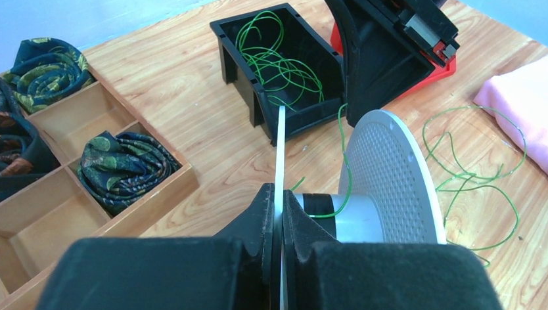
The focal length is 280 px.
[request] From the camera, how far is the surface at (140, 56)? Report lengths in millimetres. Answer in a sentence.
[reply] In this image, the depth of the surface at (140, 56) is roughly 446 mm.
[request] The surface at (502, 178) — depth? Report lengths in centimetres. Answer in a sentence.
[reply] The range from the camera to the surface at (502, 178) is 35.9 cm.
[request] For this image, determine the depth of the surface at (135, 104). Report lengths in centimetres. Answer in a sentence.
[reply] The surface at (135, 104) appears at a camera distance of 39.3 cm.
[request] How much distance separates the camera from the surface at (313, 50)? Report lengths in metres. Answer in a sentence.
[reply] From where the picture was taken, the surface at (313, 50) is about 0.381 m away.
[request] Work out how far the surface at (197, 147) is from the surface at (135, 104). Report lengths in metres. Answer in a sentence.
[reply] The surface at (197, 147) and the surface at (135, 104) are 0.116 m apart.
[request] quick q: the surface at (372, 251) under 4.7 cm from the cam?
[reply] yep
